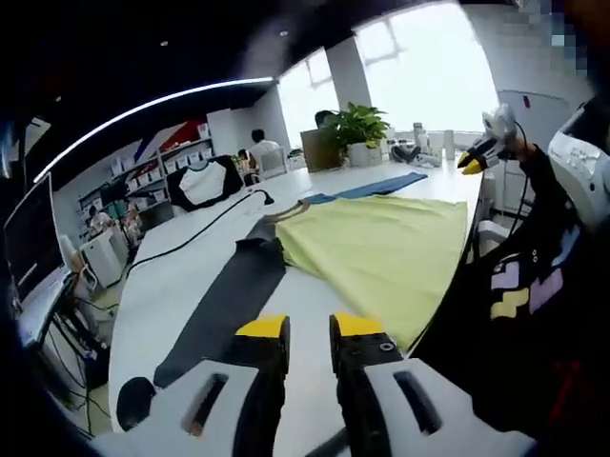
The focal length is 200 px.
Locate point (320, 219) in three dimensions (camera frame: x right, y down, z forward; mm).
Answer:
(20, -15, 447)

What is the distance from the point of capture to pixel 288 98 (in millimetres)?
3749

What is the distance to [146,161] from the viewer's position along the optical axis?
11.520 ft

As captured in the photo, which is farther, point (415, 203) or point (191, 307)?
point (415, 203)

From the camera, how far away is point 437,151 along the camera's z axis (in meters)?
0.831

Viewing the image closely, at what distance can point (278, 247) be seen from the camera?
0.342 metres

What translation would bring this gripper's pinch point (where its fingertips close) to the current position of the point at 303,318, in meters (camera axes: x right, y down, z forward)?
(-0.006, 0.053, 0.083)

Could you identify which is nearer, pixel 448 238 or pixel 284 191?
pixel 448 238

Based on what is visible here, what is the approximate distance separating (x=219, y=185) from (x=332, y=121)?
781 millimetres

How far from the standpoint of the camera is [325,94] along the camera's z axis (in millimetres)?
2983

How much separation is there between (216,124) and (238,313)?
5.599 m

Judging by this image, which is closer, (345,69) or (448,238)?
(448,238)

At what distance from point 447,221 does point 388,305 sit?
0.236 m

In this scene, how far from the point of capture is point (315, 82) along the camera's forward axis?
9.802 ft

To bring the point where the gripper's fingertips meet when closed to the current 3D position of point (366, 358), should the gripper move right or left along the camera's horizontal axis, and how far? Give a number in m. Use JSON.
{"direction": "right", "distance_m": 0.024}

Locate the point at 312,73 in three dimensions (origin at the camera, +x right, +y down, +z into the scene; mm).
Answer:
(9, -2841, 2946)

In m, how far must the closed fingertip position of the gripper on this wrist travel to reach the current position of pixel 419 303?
0.139

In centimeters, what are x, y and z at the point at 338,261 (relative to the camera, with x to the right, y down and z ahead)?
(4.1, 5.3, 29.7)

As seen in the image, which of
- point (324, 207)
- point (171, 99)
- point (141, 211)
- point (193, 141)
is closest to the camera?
point (324, 207)

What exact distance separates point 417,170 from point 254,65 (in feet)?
12.510

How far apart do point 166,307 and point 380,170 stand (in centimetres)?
91.9

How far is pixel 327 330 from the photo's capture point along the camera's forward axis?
7.28 inches

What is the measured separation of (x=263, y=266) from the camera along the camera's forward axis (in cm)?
32.1

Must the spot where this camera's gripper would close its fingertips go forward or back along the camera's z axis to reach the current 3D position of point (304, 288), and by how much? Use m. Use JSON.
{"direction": "forward", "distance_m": 0.133}

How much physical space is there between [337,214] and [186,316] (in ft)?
1.208

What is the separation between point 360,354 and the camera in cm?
6.6

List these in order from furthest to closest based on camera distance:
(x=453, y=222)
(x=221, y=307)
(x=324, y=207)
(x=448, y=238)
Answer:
(x=324, y=207)
(x=453, y=222)
(x=448, y=238)
(x=221, y=307)
